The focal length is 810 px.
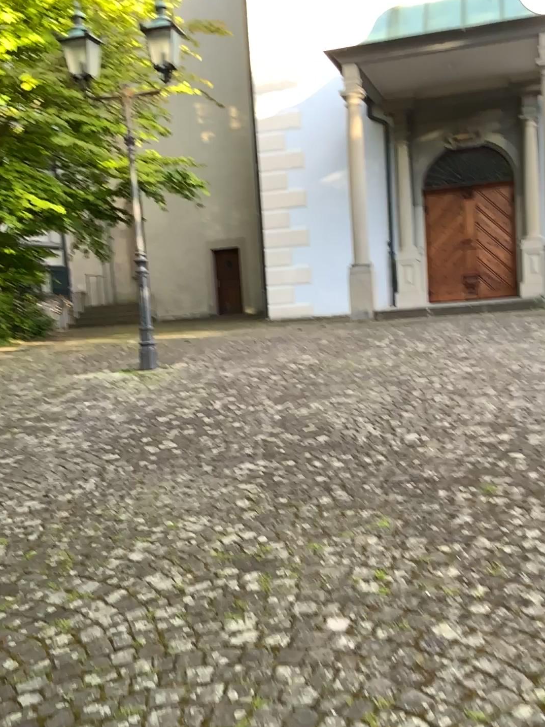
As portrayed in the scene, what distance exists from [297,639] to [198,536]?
3.55ft

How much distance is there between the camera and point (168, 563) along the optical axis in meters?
3.19

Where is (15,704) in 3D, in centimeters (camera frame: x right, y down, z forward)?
(-71, 95, 227)

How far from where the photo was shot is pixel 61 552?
3451 mm

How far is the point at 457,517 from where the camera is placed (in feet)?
10.8

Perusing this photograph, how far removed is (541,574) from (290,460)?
193 cm

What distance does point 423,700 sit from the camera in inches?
80.4

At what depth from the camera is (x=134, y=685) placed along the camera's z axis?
2297 mm

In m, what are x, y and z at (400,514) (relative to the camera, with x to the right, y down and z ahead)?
(0.54, 0.64, 3.43)

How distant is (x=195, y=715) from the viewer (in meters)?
2.11

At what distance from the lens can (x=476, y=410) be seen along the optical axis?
486 cm

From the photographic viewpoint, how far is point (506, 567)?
9.09ft

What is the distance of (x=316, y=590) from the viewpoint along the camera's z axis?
278 cm

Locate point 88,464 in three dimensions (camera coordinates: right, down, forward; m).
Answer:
(-1.11, 0.61, 4.90)
